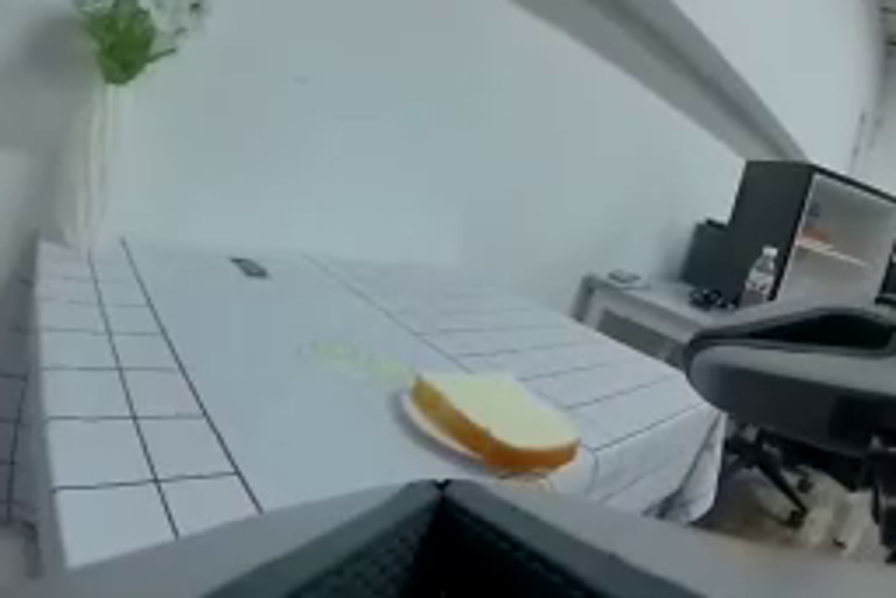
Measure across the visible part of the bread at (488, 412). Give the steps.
True size ≈ 13.3 cm
Opposite edges: (433, 375), (564, 463)
Size in pixels = √((564 − 433)² + (463 − 375)²) = 158 px
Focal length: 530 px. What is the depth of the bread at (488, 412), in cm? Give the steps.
Depth = focal length × true size ÷ size in pixels = 530 × 13.3 ÷ 158 = 44.6 cm
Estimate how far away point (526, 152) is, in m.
1.12
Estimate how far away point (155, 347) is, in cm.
41.7
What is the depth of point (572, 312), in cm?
143.6
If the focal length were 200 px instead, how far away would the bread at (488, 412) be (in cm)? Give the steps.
Depth = focal length × true size ÷ size in pixels = 200 × 13.3 ÷ 158 = 16.8 cm
